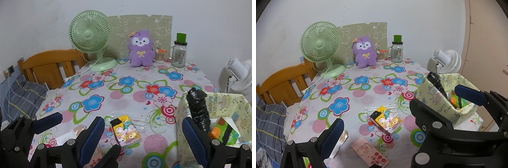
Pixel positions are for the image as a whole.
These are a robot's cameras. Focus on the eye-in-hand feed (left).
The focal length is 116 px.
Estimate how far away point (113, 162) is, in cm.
8.4
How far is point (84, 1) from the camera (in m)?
0.51
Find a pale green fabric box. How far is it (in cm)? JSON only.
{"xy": [238, 115], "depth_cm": 23.7}
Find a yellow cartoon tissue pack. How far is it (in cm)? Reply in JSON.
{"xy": [126, 130], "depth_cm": 25.1}
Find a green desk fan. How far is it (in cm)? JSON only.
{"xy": [91, 37], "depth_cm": 45.1}
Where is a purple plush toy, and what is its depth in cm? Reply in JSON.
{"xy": [141, 50], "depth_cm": 58.6}
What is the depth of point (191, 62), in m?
0.69
